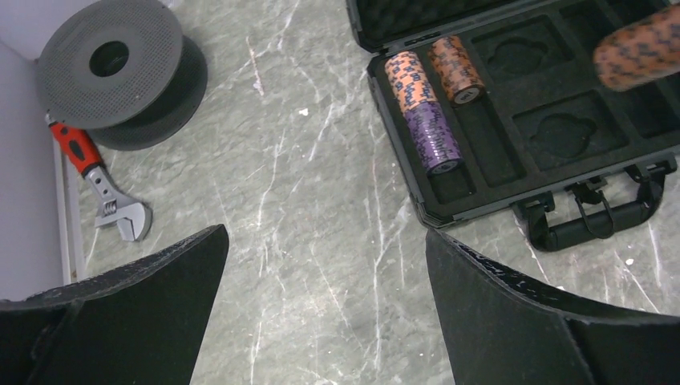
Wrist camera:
Question: How far ahead, along the approach direction, is the red-handled steel wrench @ (121,210) from the gripper fingers?
Answer: 17.1 cm.

Question: Sideways move to line up with the red-handled steel wrench @ (121,210), please.
Answer: Left: 26.6 cm.

